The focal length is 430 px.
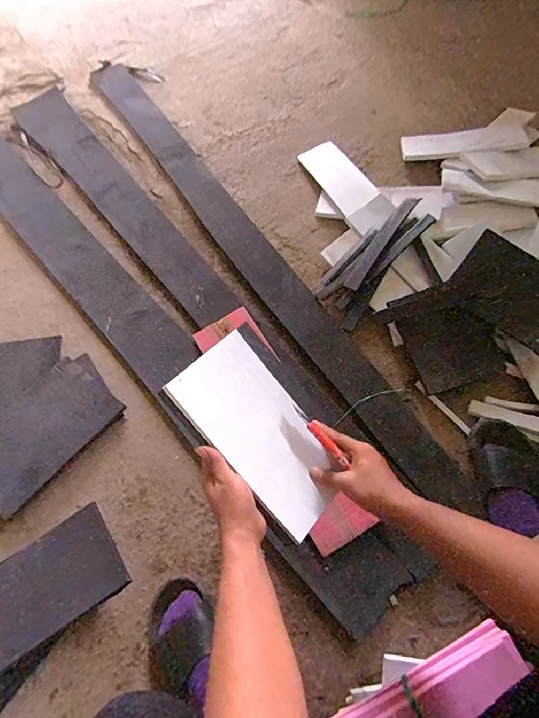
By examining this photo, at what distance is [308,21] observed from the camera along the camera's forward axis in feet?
4.362

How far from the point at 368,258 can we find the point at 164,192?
54.1cm

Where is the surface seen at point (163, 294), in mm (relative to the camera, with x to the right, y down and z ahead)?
(-234, -143, 943)

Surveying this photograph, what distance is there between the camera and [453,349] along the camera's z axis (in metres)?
0.835

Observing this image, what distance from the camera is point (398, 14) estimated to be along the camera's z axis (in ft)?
4.352

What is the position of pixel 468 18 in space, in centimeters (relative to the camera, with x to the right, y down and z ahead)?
(59.2, -101.4, 126.5)

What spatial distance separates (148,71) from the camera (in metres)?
1.244

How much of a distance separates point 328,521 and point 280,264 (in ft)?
1.795

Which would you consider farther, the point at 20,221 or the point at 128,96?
the point at 128,96

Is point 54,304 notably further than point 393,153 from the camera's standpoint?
No

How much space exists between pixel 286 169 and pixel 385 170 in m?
0.256

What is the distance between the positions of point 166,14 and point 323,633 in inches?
68.35

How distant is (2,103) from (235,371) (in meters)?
1.203

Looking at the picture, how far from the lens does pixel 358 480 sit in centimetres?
54.4

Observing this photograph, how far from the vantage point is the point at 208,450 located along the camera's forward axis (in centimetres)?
55.5

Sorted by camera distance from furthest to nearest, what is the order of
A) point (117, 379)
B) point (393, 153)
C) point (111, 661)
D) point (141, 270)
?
point (393, 153)
point (141, 270)
point (117, 379)
point (111, 661)

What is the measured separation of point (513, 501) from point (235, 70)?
132.8 centimetres

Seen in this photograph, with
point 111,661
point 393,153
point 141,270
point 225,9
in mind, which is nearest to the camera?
point 111,661

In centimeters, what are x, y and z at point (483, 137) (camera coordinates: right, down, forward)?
(54.8, -56.7, 108.7)

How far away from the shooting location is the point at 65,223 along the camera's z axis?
3.421 feet

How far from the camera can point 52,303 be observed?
95.3 centimetres

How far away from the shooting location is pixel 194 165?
43.06 inches

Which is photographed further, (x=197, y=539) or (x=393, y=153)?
(x=393, y=153)
